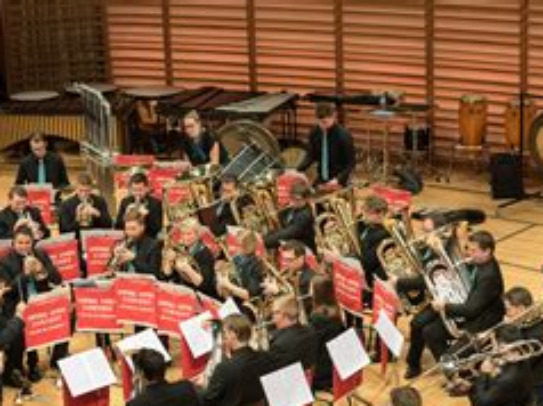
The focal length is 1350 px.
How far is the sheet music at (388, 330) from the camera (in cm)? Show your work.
Opposite edges: (377, 315), (402, 351)
Actual size ≈ 33.3 cm
Size in pixels = √((402 - 377)² + (351 - 315)²) = 44 px
Distance = focal length · actual size / size in pixels = 1350 · 33.3 / 44 = 1021.7 cm
